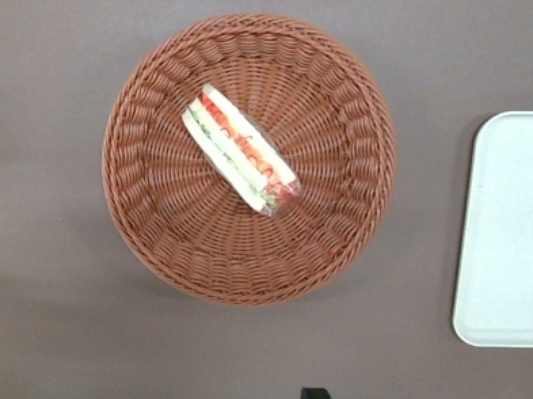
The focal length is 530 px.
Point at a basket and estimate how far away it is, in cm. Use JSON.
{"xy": [282, 69], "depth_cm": 54.0}
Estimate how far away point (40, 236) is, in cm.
61.9
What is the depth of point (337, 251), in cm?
55.4
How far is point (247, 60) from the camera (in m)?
0.541
